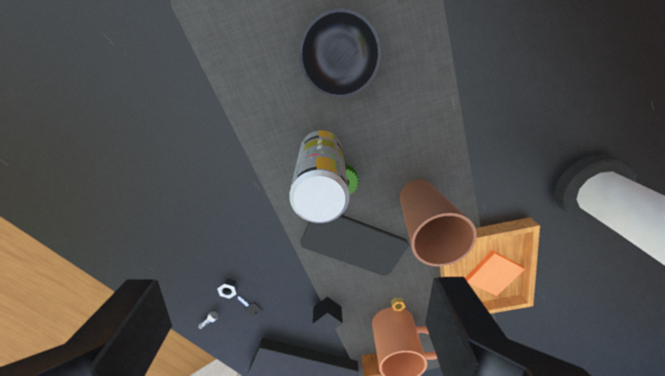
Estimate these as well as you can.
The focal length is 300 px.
gripper centering move for the bowl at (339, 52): 23 mm to the right; 66 mm up
sideways alignment to the nut at (226, 291): 152 mm to the left
lateral correction for the key: left
TCP correction for the cube at (327, 315): 7 mm to the right; 303 mm down
forward gripper travel left to the cup at (438, 233): 241 mm
L/R offset from the gripper to the surface at (325, 20): 8 mm to the right
forward gripper travel left to the can: 162 mm
the cup at (438, 233) L/R of the fingertips: right
